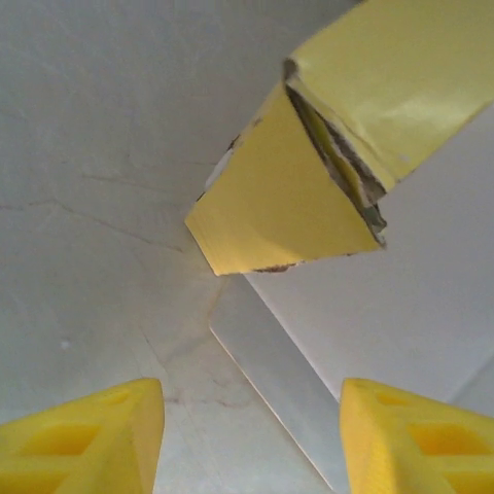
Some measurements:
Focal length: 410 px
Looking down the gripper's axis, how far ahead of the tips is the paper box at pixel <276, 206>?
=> 1.5 cm.
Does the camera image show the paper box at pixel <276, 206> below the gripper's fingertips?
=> No.
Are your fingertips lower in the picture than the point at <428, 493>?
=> No.
